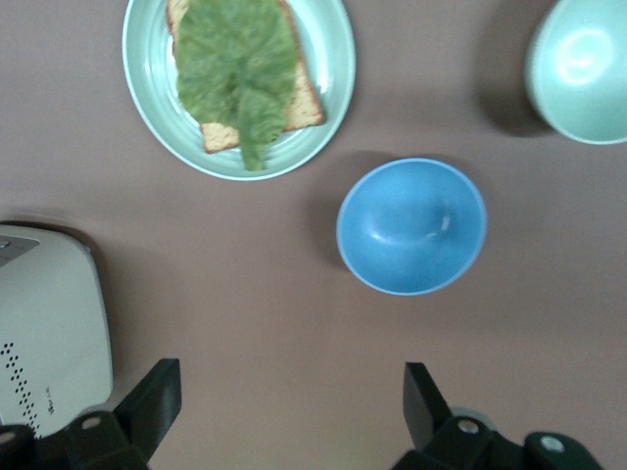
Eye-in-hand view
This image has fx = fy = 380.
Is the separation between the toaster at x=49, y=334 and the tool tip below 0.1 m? No
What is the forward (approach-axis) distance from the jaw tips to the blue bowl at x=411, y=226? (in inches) Approx. 9.3 in.
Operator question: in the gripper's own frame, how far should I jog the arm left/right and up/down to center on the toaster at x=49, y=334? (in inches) The in-plane displacement from the gripper axis to the toaster at x=49, y=334 amounts to 9.3 in left and 1.6 in down.
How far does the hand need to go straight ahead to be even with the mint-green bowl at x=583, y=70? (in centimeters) I'd say 18.6 cm.
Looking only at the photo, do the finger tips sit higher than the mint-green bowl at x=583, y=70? No.
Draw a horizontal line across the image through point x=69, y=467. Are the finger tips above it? Yes.
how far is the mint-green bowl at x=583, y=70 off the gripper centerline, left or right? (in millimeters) 245 mm right or so.
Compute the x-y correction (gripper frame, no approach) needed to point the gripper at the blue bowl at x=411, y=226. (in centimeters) Move the gripper 10.9 cm right and 5.5 cm up.
